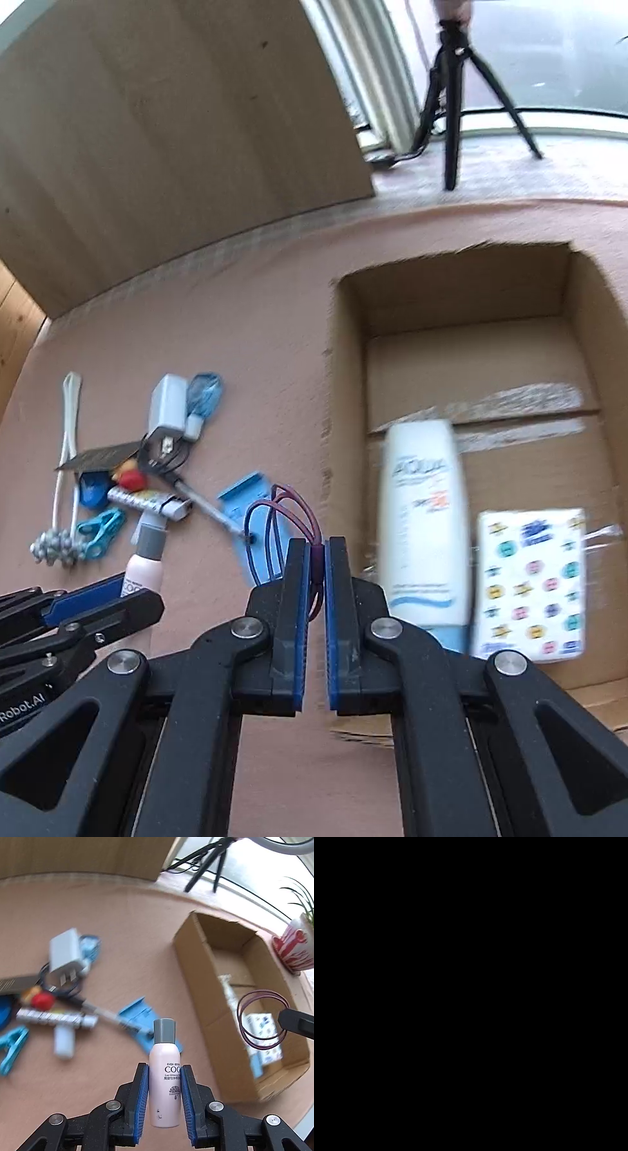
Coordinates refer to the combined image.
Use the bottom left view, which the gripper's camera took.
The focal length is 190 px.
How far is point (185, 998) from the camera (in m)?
0.27
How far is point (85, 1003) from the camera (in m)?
0.19
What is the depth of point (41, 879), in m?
0.24
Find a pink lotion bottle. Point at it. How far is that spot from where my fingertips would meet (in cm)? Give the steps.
Where the fingertips would meet: pixel (163, 1067), depth: about 13.1 cm
Pink lotion bottle: pixel (164, 1080), depth: about 11.3 cm
Ahead = object depth - fingertip depth = 11.3 - 13.1 = -1.8 cm
Right of the fingertips: about 0.1 cm
Down from the fingertips: about 0.4 cm
Total distance = sqrt(ahead^2 + right^2 + down^2) = sqrt((-1.8)^2 + 0.1^2 + 0.4^2) = 1.8 cm
